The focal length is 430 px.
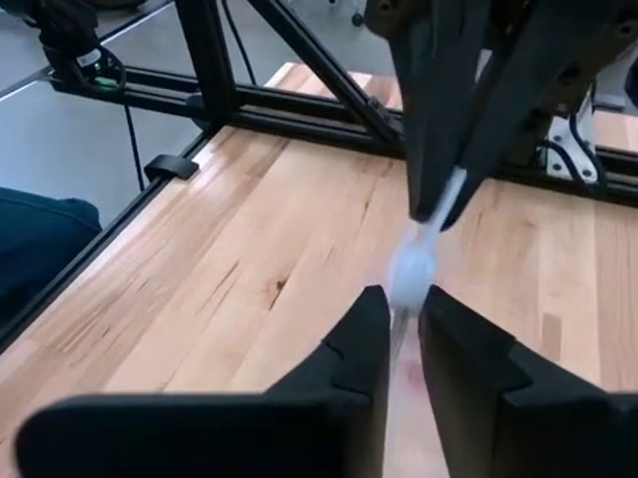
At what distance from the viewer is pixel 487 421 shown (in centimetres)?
6.1

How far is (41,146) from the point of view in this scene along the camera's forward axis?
6.094ft

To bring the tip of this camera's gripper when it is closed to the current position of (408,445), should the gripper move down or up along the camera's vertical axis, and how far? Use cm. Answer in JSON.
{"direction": "down", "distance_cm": 12.2}

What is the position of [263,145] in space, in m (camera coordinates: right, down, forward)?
(-0.066, -0.115, 0.538)

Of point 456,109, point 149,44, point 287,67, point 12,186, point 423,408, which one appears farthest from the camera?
point 149,44

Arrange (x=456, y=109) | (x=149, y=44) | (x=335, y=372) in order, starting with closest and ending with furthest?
(x=335, y=372) < (x=456, y=109) < (x=149, y=44)

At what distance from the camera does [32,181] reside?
5.581 feet

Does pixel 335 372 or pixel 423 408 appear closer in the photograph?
pixel 335 372

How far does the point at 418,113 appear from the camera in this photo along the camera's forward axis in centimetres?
10.6

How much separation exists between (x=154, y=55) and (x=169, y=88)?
1.959m

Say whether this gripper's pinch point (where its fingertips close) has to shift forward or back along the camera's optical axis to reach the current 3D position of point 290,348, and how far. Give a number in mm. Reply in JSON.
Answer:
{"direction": "forward", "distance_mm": 239}

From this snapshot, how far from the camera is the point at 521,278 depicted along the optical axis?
37.3 centimetres

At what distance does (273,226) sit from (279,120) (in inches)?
6.69

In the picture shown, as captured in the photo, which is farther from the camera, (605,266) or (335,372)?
(605,266)

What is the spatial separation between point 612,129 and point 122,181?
1593mm

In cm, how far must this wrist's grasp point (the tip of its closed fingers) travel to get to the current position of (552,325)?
29.2

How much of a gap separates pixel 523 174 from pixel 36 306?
0.486 m

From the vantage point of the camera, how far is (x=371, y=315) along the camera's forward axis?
0.281ft

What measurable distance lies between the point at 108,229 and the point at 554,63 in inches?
17.60

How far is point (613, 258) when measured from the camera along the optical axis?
0.378m

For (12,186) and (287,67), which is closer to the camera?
(287,67)

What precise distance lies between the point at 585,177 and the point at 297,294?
1.043ft

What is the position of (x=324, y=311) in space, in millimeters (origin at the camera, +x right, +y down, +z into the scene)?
(6, 61, 367)

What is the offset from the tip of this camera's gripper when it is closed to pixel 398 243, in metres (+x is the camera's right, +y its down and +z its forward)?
(0.056, -0.014, 0.303)

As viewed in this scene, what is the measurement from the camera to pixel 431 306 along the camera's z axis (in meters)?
0.091

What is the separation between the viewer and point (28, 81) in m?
2.188

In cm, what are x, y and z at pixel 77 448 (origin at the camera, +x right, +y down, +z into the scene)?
(-2.0, 1.7, 3.7)
